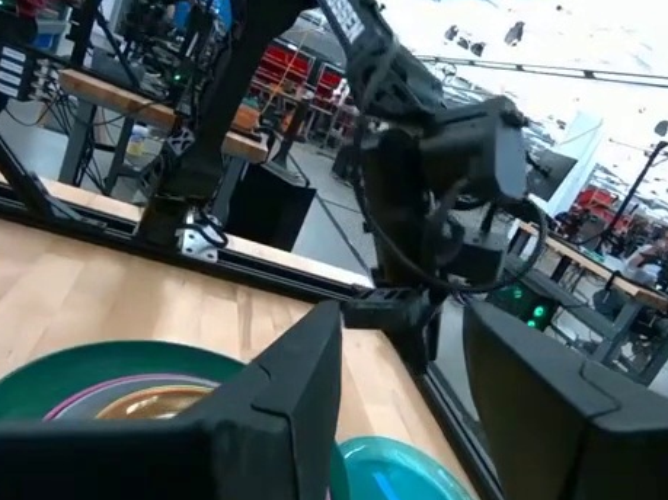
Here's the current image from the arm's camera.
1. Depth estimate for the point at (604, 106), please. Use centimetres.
approximately 470cm
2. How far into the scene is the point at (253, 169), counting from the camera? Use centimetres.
approximately 267cm
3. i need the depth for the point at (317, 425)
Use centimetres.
approximately 8cm
